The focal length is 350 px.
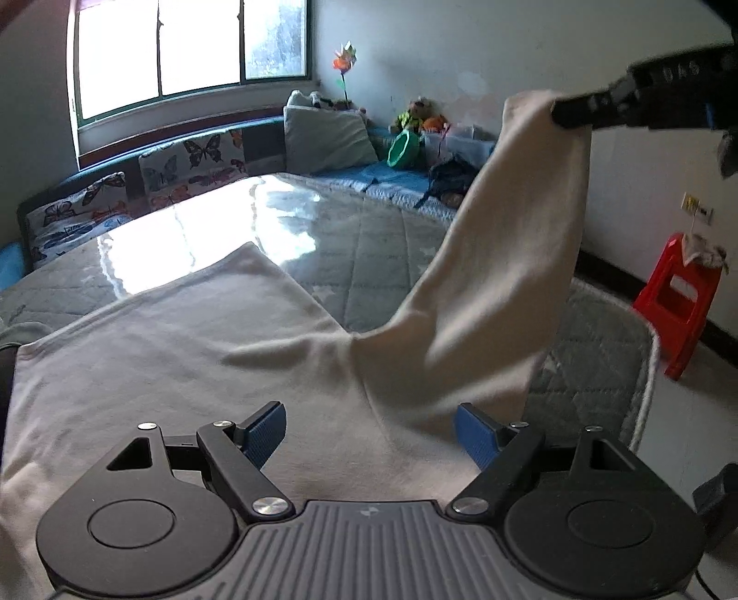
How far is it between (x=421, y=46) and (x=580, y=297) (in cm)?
228.5

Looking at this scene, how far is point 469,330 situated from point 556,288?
0.177 feet

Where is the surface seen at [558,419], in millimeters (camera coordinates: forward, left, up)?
(177, -112, -55)

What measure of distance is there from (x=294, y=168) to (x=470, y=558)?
2189mm

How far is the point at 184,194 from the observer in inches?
59.14

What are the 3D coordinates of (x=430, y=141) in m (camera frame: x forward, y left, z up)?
(1.737, -0.345, 1.063)

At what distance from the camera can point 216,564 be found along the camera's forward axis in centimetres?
4.1

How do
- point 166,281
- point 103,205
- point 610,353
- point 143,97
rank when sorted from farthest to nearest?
point 143,97
point 103,205
point 166,281
point 610,353

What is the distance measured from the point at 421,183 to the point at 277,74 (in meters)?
1.93

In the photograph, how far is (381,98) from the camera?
2.13 m

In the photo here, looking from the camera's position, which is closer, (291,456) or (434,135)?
(291,456)

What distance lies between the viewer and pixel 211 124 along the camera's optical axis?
188.9 centimetres

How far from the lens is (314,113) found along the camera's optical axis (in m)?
1.86

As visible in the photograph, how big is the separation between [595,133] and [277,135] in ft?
5.98

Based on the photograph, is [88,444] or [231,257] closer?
[88,444]

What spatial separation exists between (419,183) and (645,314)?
49.24 inches

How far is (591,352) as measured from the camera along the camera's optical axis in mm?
222

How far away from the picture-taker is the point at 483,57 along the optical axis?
144.8 centimetres

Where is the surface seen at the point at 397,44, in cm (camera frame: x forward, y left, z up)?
(176.5, -19.1, 196.2)

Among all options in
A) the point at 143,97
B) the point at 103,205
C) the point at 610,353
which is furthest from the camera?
the point at 143,97

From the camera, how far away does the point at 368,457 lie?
15.4cm

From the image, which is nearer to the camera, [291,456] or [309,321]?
[291,456]

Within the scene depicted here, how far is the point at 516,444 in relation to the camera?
88mm
